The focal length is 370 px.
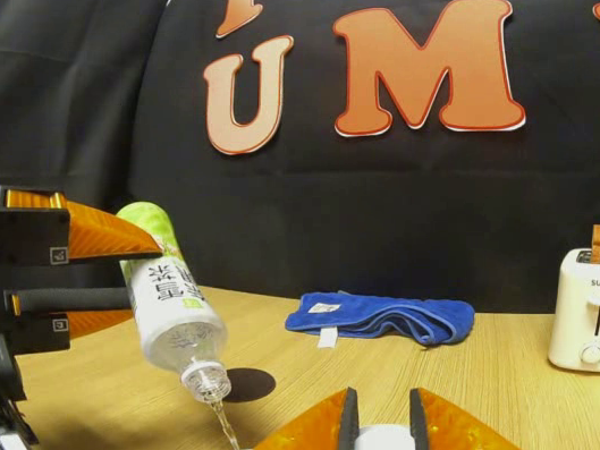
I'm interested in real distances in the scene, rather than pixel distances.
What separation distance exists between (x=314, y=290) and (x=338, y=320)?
0.535 ft

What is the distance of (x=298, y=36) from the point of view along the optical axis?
0.675 metres

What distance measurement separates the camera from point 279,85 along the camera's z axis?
704 millimetres

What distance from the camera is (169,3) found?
0.993m

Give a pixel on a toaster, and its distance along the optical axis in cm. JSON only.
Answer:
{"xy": [598, 322], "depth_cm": 26.5}

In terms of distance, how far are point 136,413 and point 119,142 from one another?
3.055 feet

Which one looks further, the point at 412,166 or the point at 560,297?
the point at 412,166

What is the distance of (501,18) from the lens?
42.3 cm

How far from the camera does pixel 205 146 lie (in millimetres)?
856

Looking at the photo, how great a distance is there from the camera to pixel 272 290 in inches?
31.33

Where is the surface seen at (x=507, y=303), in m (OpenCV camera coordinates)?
(0.339, 0.150, 0.513)

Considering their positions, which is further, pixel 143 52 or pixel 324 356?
pixel 143 52

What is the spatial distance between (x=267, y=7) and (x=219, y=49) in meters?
0.177

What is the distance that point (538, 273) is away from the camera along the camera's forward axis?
1.546 ft

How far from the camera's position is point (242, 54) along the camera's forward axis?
2.529ft

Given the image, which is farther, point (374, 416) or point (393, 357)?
point (393, 357)

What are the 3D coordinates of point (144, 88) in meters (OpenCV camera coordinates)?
(-0.530, -0.490, 1.018)

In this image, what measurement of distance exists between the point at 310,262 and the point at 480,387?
1.483ft
